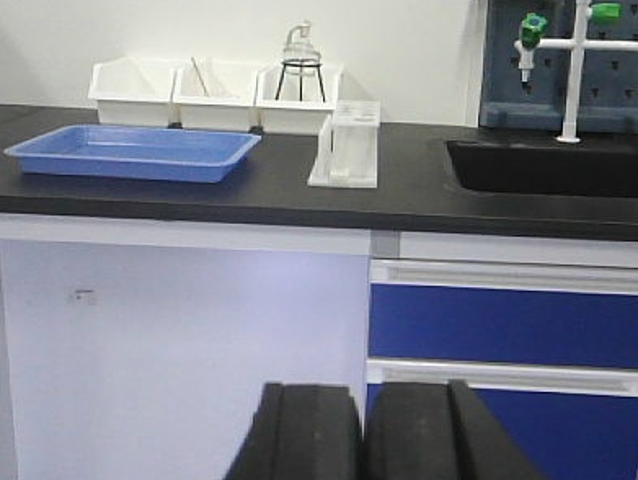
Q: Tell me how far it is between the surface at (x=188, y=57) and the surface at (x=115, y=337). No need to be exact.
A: Straight line: 0.6 m.
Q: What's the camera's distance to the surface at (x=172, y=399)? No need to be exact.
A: 1.5 m or so.
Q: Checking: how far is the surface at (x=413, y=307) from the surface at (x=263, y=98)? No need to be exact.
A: Around 0.6 m, point to point.
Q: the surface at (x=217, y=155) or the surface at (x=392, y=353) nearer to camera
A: The surface at (x=392, y=353) is closest.
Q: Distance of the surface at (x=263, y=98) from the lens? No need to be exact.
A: I'd say 1.5 m.
